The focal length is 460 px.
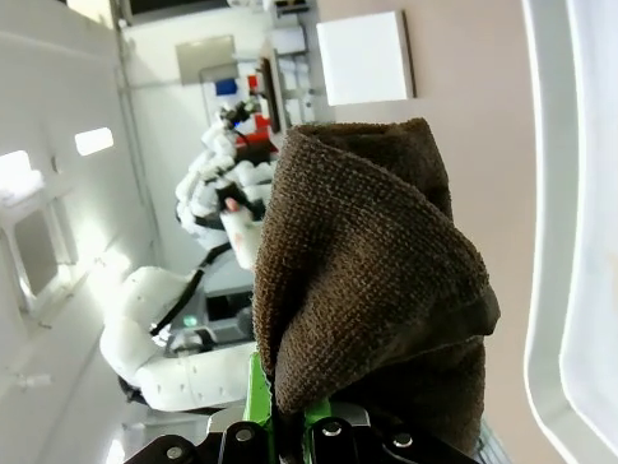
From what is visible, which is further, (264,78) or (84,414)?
(84,414)

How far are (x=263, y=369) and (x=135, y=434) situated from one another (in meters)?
4.137

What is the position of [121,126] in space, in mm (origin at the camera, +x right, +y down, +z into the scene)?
(-2065, -1184, 4803)

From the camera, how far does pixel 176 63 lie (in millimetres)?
4954

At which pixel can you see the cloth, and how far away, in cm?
[366, 269], 11.0 cm

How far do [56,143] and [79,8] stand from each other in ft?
7.093

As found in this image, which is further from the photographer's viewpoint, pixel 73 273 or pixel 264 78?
pixel 73 273

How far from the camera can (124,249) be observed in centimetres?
441.1

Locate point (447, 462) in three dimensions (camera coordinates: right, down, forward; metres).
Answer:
(0.029, 0.047, 0.085)

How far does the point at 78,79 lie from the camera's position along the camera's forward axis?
3.739 metres

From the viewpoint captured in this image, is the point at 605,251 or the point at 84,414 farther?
the point at 84,414

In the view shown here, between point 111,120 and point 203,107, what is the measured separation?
110.6cm

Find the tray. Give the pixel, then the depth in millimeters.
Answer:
(575,181), 266 millimeters

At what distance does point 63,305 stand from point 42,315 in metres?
0.330

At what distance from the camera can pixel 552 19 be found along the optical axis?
236mm

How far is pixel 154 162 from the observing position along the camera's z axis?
525.3 centimetres

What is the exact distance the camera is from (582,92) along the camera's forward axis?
0.243 meters

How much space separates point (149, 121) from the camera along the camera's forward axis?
5.098 meters

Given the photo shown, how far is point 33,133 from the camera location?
283.3 centimetres
